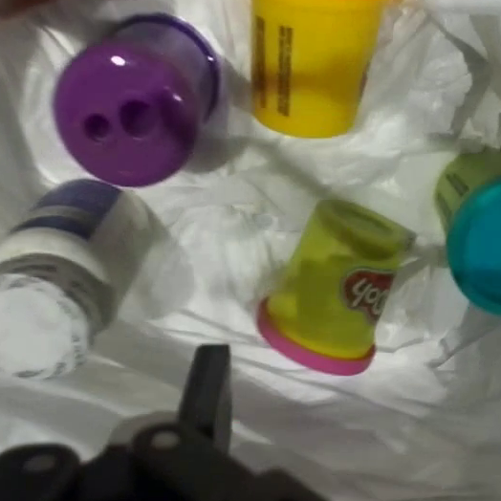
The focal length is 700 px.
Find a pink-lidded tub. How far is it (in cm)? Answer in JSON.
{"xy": [334, 289], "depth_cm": 25.9}
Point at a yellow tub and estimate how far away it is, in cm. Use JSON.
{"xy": [315, 49], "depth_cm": 21.4}
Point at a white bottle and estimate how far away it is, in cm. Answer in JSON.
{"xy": [61, 265], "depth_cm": 22.6}
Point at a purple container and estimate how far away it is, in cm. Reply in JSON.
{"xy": [132, 105], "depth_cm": 21.5}
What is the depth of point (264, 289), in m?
0.304
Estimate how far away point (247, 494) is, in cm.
9.3
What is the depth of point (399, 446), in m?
0.315
